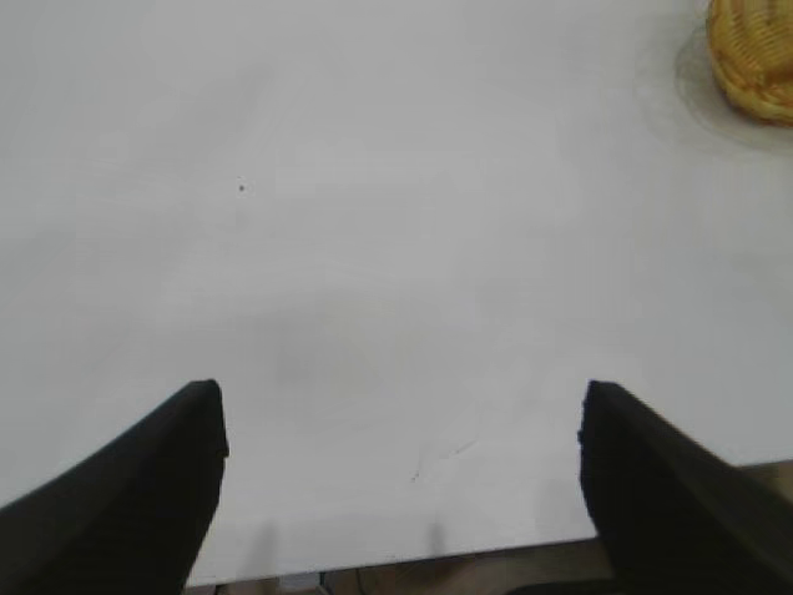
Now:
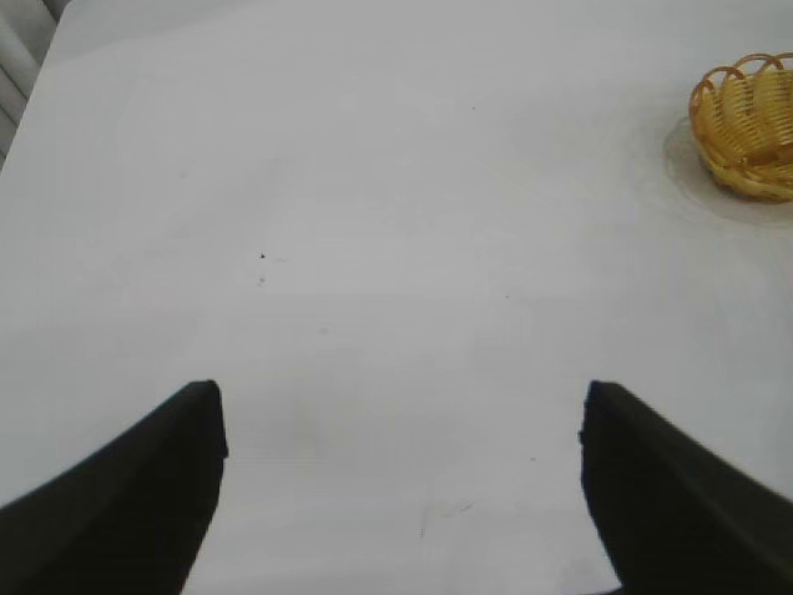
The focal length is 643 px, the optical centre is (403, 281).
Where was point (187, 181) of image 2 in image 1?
[158, 101]
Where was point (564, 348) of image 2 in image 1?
[561, 285]
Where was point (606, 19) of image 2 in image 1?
out of view
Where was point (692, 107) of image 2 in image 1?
[709, 17]
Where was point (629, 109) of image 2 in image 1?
[639, 17]
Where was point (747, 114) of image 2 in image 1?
[767, 24]
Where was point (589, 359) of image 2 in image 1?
[587, 297]
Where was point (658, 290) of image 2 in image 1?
[662, 222]
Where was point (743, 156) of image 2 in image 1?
[760, 73]
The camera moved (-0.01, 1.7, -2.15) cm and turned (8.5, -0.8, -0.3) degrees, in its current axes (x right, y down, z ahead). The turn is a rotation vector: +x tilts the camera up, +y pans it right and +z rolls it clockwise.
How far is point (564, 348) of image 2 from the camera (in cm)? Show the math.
Match in image 1: (561, 285)
Lens distortion: small
Corrected for the turn = (561, 285) rotated by (-8.5, 0.8, 0.3) degrees = (572, 382)
Disparity in y = 382 - 348 = 34 px
Pixels from centre = 382 - 281 = 101 px
Depth = (focal length × move down - pixels from centre × move ahead) / disparity = (643 × 1.7 - 101 × (-2.15)) / 34 = (1093.1 - (-217.15)) / 34 = 1310.25 / 34 = 38.5 cm
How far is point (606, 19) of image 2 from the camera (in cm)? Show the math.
Match in image 1: out of view, so can't triangulate
Depth by eye ≈ 56.0 cm
